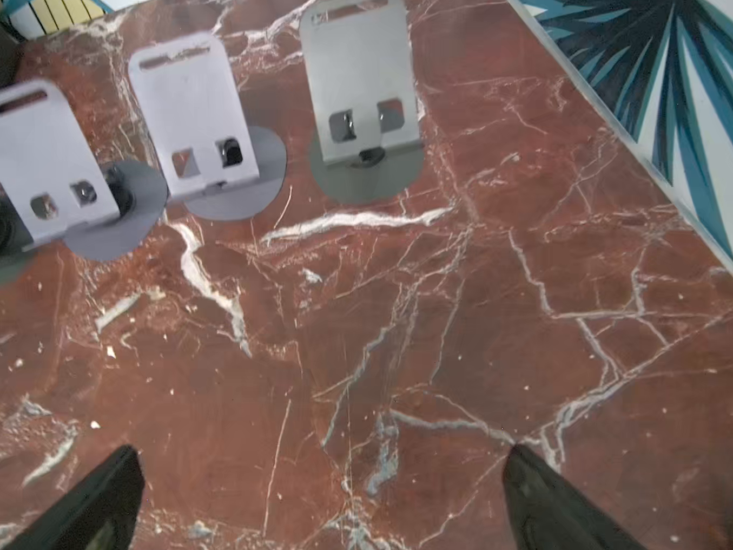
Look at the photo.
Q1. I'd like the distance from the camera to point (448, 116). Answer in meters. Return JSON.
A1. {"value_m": 0.282}

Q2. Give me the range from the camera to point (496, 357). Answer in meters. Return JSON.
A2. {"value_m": 0.216}

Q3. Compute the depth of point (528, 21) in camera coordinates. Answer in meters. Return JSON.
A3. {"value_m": 0.320}

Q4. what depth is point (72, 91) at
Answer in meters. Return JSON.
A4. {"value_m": 0.313}

